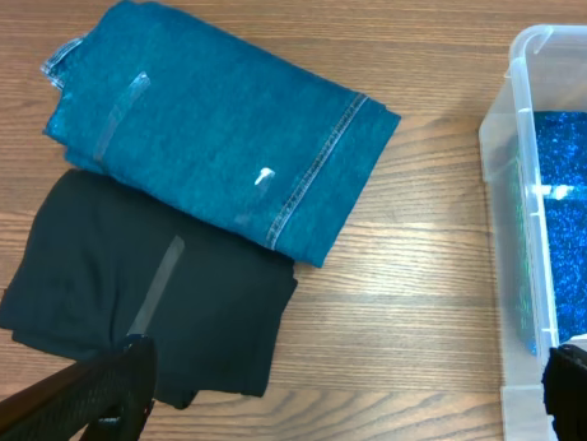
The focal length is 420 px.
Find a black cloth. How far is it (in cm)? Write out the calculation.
Pixel: (105, 230)
Edge pixels: (26, 244), (272, 349)
Size in the image = √((272 - 26)² + (349 - 244)²) = 267 px
Physical size ≈ 23.8 cm
Distance from the camera = focal length · physical size / size in the image = 420 · 23.8 / 267 = 37.4 cm
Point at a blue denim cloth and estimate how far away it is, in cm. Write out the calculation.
Pixel: (190, 115)
Edge pixels: (56, 55), (357, 193)
Size in the image = √((357 - 56)² + (193 - 55)²) = 331 px
Physical size ≈ 30.8 cm
Distance from the camera = focal length · physical size / size in the image = 420 · 30.8 / 331 = 39.1 cm
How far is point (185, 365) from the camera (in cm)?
35.7
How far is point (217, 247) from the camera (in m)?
0.374
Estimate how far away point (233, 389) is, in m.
0.358
